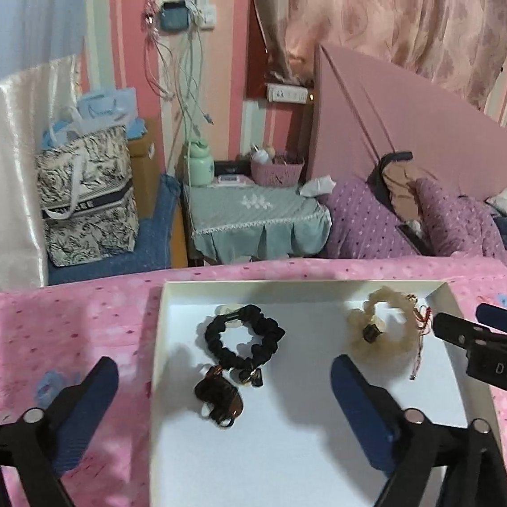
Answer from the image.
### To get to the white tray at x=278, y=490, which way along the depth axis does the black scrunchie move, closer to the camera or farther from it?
Closer.

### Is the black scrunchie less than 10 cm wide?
Yes.

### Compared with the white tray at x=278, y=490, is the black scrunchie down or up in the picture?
Up.

